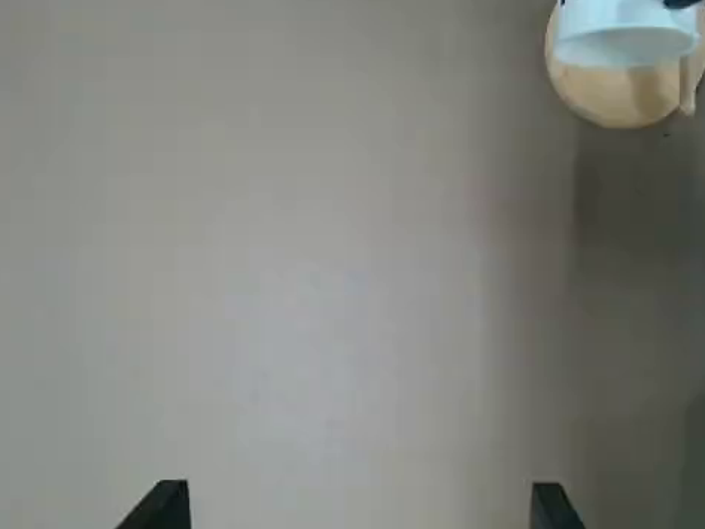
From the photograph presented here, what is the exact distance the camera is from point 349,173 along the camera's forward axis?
1.920ft

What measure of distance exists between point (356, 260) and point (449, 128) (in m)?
0.16

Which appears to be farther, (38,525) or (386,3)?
(38,525)

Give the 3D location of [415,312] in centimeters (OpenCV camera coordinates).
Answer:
(6.5, 4.9, 59.0)

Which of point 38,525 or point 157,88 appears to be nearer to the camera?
point 157,88

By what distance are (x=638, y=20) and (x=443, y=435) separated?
0.42 meters

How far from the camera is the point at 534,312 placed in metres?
0.58

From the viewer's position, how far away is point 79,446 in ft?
2.12

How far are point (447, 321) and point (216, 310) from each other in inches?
9.47

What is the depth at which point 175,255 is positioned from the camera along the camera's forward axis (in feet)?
2.01

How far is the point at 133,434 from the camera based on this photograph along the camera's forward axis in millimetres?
638

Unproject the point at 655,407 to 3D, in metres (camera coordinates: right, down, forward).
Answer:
(0.315, 0.149, 0.571)

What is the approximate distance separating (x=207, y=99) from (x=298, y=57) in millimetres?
99

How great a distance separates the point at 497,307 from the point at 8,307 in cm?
51.8

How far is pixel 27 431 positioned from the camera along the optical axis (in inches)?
25.66

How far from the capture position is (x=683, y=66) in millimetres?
531

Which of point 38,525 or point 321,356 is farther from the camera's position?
point 38,525

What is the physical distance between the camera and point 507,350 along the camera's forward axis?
1.913 feet

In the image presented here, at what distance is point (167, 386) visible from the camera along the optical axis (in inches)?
24.72

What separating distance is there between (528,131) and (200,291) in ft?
1.21

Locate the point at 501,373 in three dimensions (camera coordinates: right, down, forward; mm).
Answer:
(155, 113, 586)
